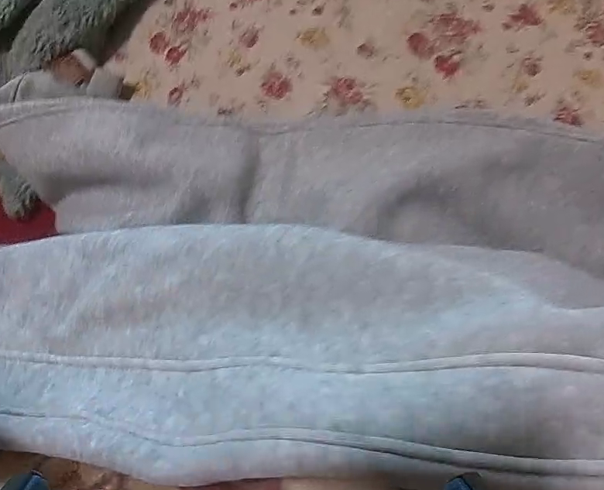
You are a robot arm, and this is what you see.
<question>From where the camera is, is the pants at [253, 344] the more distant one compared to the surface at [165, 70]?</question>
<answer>Nope.</answer>
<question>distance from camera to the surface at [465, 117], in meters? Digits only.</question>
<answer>0.382</answer>
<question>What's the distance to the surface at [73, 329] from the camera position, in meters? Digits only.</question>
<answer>0.246</answer>
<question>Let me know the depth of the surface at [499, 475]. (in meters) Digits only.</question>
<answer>0.147</answer>
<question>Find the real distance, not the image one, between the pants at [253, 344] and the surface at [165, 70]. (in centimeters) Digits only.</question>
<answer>33.8</answer>
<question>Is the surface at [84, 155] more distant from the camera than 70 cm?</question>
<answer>Nope.</answer>
